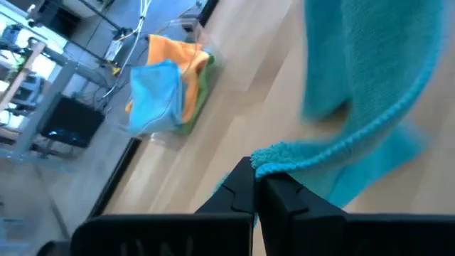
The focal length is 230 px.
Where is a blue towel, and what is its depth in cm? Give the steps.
Pixel: (157, 89)
Opposite edges: (155, 132), (158, 63)
Apparent size = √((158 - 155)² + (132 - 63)²) = 69 px
Real size ≈ 14.6 cm
Depth = focal length × real size / apparent size = 230 × 14.6 / 69 = 48.7 cm
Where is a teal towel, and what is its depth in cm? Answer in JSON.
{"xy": [373, 38], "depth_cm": 12.7}
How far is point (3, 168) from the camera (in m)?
4.095
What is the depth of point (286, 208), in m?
0.061
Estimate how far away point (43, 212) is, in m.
2.812
